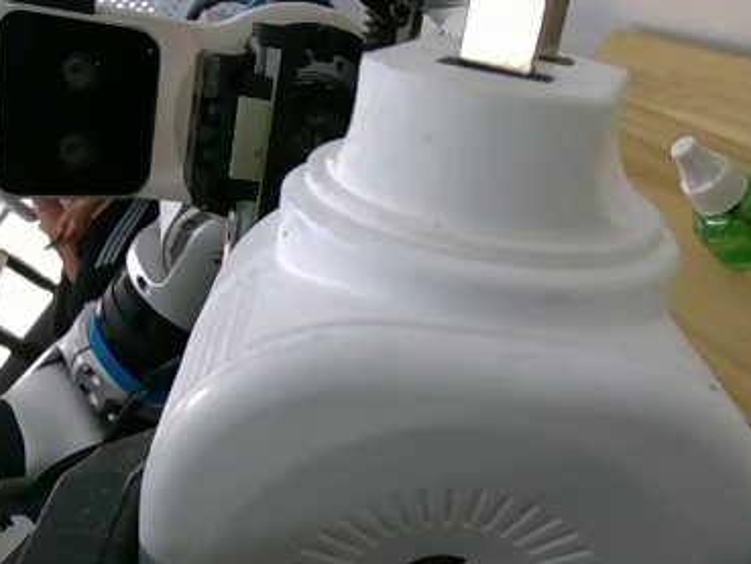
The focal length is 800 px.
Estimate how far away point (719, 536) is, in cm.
6.7
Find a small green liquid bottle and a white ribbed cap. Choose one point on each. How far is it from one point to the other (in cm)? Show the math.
Small green liquid bottle: pixel (745, 224), depth ≈ 42.1 cm
White ribbed cap: pixel (713, 184), depth ≈ 41.0 cm
Offset across the image ≈ 3.0 cm
Depth offset = 42.1 − 41.0 = 1.1 cm
Total distance = √(offset across the image² + depth offset²) = √(3.0² + 1.1²) = 3.2 cm
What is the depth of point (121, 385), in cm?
34.7
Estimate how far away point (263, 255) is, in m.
0.078
